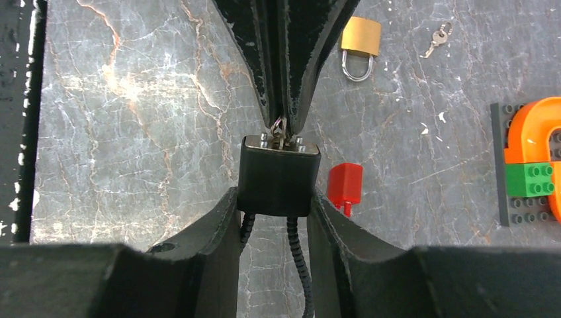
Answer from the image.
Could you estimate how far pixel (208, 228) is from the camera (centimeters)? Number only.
9.0
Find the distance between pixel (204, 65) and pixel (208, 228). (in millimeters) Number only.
183
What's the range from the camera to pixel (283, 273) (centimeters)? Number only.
24.4
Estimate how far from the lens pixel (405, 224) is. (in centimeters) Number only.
27.1
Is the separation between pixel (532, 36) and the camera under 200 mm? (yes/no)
no
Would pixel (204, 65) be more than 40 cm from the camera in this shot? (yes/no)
no
